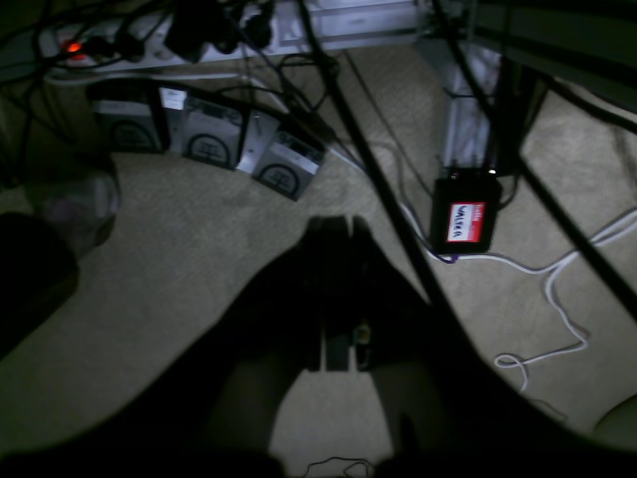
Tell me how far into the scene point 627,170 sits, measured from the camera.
about 672 millimeters

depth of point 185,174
about 668 millimeters

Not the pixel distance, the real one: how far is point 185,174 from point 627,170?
about 842 millimeters

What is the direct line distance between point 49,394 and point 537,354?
about 1465 millimeters

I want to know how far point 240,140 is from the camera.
about 582 millimeters

